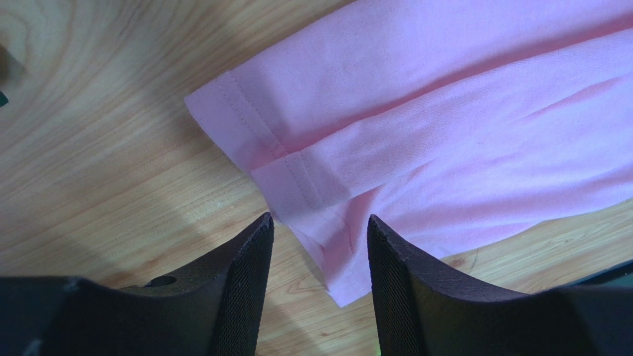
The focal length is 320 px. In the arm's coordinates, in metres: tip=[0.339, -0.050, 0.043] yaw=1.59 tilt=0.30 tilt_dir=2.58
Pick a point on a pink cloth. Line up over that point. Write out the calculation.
Pink cloth: pixel (431, 114)
Where the gripper would land: (312, 192)
Error right in the picture ≈ 0.059 m
Error up in the picture ≈ 0.039 m
Picture right, in the arm's axes = (cos(yaw), sin(yaw)) = (cos(1.59), sin(1.59)) = (-0.019, 1.000)
Picture up, in the arm's axes = (-sin(yaw), cos(yaw)) = (-1.000, -0.019)
Move = error right × picture right + error up × picture up = 0.059 × (-0.019, 1.000) + 0.039 × (-1.000, -0.019) = (-0.040, 0.058) m
Goal = tip + move = (0.339, -0.050) + (-0.040, 0.058) = (0.299, 0.008) m
Distance to move = √((-0.040)² + 0.058²) = 0.070 m
Lined up already (within 0.02 m)? 0.070 ≥ 0.02, so no
